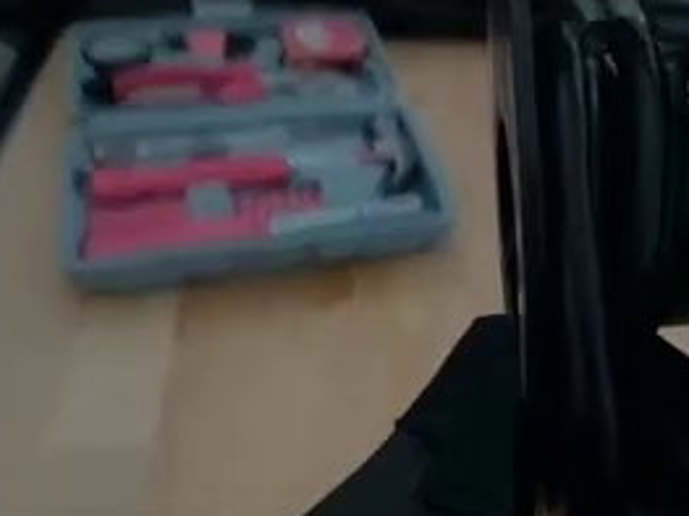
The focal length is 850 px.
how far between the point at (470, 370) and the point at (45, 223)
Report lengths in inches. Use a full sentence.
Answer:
The point at (45, 223) lies at a distance from the point at (470, 370) of about 17in.
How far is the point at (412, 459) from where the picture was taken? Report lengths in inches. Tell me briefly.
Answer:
The point at (412, 459) is at a depth of 3in.
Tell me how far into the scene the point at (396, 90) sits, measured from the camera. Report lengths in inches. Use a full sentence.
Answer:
The picture puts the point at (396, 90) at a depth of 22in.
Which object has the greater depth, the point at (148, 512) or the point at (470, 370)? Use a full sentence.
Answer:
Ranking the point at (148, 512) and the point at (470, 370) by depth, the farther comes out as the point at (148, 512).
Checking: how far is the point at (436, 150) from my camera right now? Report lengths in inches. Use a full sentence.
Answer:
Along the camera's viewing axis, the point at (436, 150) is 22in out.
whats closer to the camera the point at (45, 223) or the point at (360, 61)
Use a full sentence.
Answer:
Of the point at (45, 223) and the point at (360, 61), the camera is closer to the point at (45, 223).
